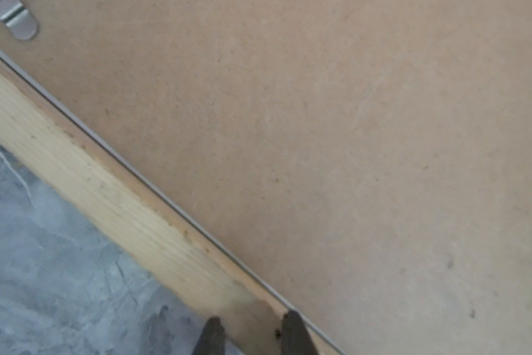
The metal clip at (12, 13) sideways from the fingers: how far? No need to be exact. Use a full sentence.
Laterally, the metal clip at (12, 13) lies away from the gripper tips by 7 cm to the left.
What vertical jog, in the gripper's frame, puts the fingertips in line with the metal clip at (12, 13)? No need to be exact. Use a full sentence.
The tool-frame vertical offset from the gripper line to the metal clip at (12, 13) comes out to 7 cm up.
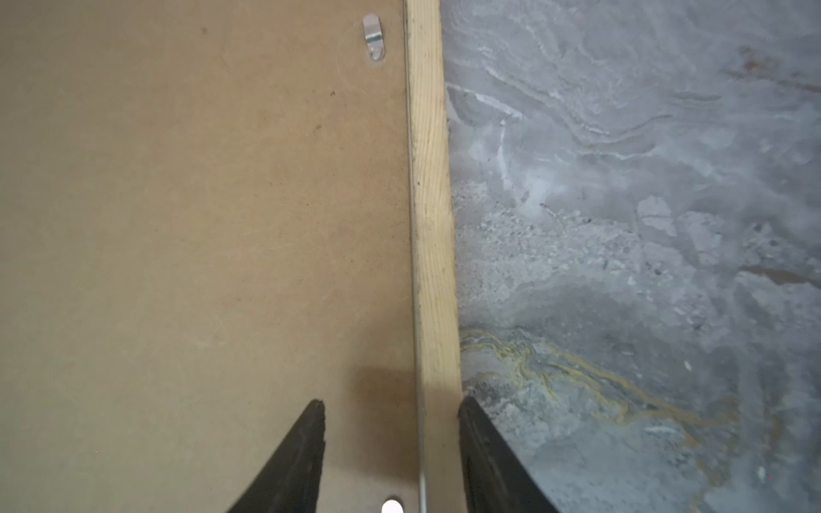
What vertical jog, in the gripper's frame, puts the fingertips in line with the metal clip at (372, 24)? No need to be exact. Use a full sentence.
The tool-frame vertical offset from the gripper line to the metal clip at (372, 24) comes out to 12 cm up.
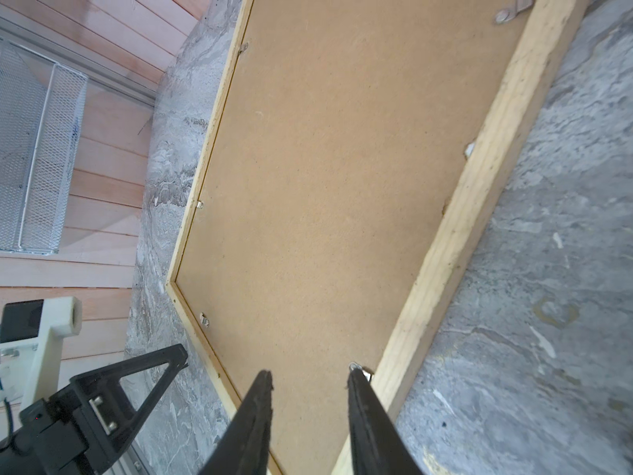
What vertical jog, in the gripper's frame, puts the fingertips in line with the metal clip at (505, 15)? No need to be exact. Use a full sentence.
The tool-frame vertical offset from the gripper line to the metal clip at (505, 15) comes out to 12 cm up.
